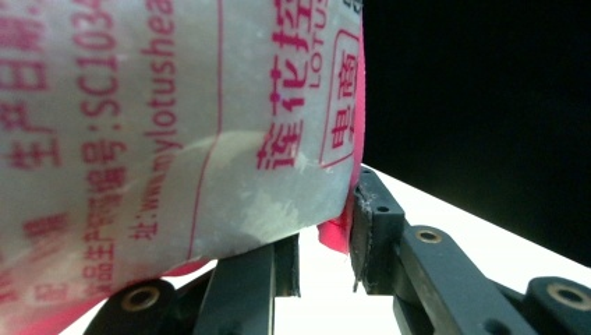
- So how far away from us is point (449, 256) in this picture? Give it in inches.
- 2.6 in
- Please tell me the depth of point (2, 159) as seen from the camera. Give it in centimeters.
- 3.9 cm
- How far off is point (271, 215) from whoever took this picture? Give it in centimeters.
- 6.8 cm
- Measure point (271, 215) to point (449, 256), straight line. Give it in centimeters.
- 4.0 cm
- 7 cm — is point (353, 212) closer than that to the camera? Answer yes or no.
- No
